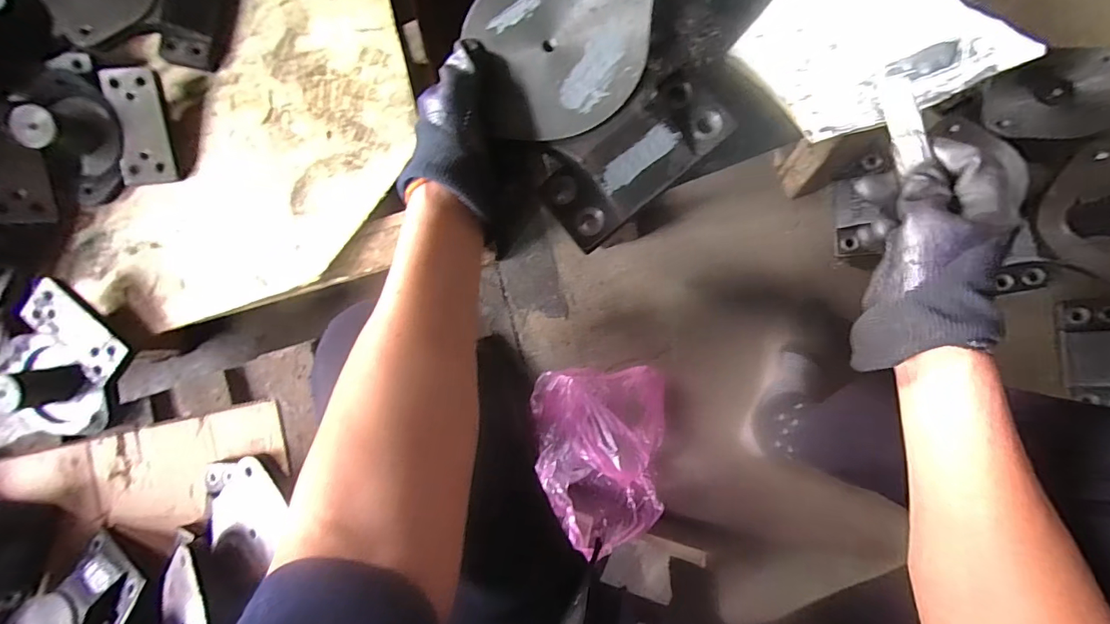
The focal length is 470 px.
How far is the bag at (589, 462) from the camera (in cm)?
63.5
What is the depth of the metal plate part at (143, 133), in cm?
58.9
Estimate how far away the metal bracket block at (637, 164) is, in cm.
33.6
